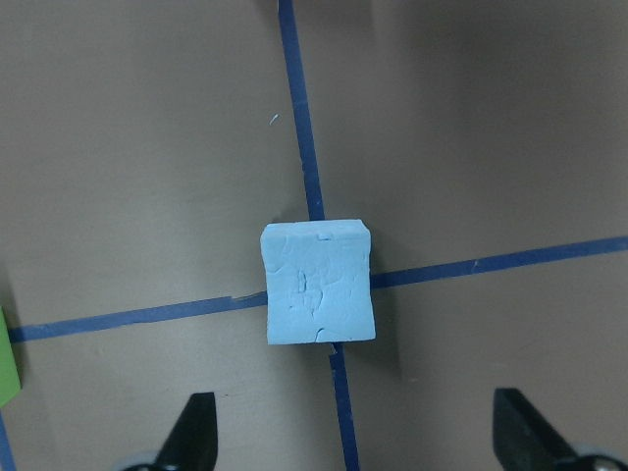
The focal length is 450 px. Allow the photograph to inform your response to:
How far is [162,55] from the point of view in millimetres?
277

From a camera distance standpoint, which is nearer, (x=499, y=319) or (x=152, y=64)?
(x=152, y=64)

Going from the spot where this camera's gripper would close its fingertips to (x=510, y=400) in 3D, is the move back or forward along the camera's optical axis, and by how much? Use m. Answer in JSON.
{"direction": "back", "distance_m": 0.026}

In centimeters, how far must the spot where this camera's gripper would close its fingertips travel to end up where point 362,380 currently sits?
15.9

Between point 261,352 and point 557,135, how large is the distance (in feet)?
0.785

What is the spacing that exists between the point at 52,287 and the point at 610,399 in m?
0.389

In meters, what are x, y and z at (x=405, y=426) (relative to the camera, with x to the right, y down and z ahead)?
(0.062, 0.132, 0.318)

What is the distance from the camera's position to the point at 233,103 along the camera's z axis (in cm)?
28.2

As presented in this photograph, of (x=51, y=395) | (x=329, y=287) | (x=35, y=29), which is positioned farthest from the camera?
(x=51, y=395)

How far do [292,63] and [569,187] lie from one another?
0.194 meters

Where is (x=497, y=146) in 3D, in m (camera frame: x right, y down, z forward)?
(0.115, -0.058, 0.290)

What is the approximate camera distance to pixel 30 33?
273 mm

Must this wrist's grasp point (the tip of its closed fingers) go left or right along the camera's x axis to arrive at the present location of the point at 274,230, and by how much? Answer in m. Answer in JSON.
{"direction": "left", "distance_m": 0.037}

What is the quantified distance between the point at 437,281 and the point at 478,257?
0.102 feet

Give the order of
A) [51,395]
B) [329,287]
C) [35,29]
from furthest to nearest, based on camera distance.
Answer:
[51,395], [35,29], [329,287]

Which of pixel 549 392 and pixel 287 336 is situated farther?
pixel 549 392

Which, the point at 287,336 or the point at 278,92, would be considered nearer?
the point at 287,336

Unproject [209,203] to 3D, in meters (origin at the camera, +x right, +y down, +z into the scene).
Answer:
(-0.069, -0.022, 0.292)

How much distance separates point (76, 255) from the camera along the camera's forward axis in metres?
0.295

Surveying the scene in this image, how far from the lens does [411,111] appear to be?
0.285 m

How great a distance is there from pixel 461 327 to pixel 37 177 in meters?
0.292

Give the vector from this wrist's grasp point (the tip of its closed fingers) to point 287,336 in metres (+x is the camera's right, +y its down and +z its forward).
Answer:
(-0.028, -0.005, 0.083)

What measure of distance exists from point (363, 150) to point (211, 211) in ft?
0.343

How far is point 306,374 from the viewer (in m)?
0.311

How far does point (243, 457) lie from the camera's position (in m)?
0.319

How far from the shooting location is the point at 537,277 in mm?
304

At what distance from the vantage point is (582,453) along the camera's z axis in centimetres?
32.4
